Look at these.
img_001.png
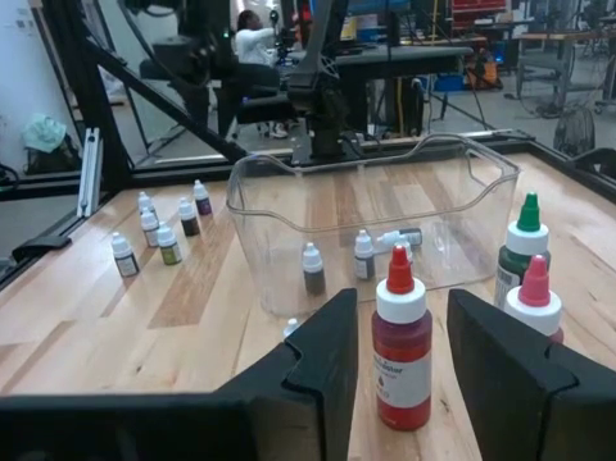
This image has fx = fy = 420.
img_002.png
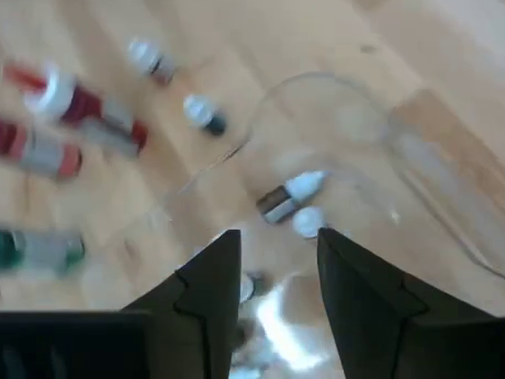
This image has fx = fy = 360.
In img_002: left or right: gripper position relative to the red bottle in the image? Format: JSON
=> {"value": "right"}
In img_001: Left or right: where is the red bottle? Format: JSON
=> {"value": "right"}
